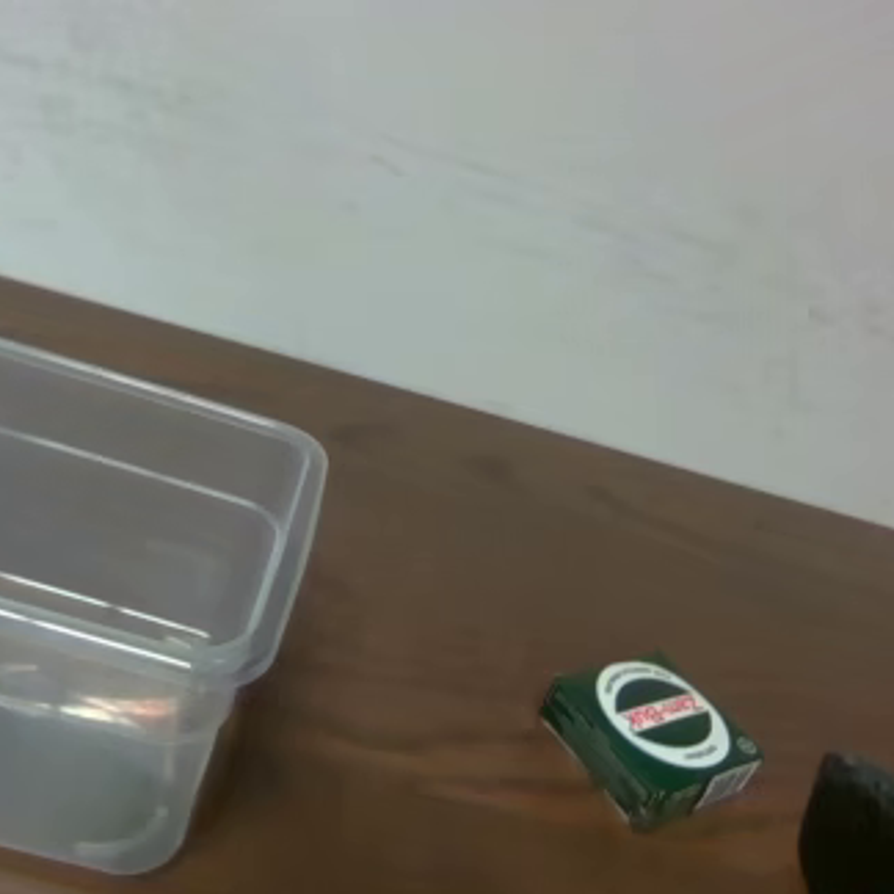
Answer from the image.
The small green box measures 6.3cm across.
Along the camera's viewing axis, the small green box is 33.5cm out.
